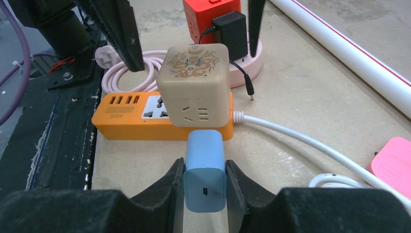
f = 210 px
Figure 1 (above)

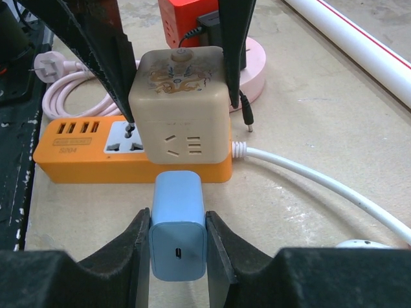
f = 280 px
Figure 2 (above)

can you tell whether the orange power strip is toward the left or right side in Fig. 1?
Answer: left
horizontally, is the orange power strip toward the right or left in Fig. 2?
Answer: left
